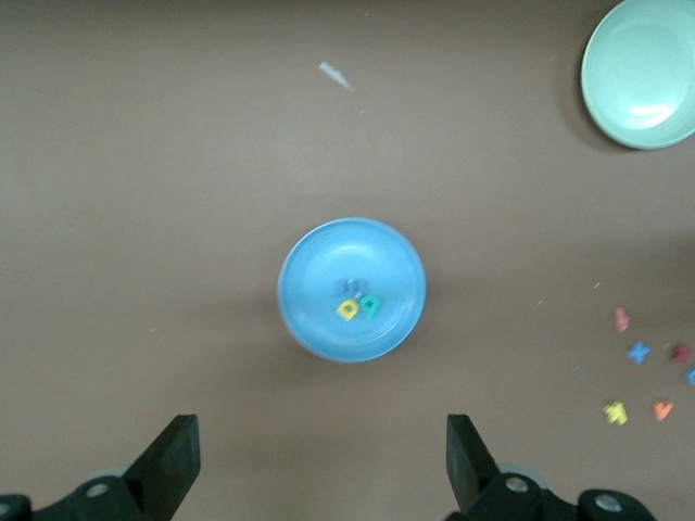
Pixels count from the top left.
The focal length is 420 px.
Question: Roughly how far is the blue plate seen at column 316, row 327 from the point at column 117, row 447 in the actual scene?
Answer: I'd say 0.341 m.

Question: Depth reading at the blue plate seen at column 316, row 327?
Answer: It's roughly 0.585 m from the lens.

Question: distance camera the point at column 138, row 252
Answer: It's 0.574 m away.

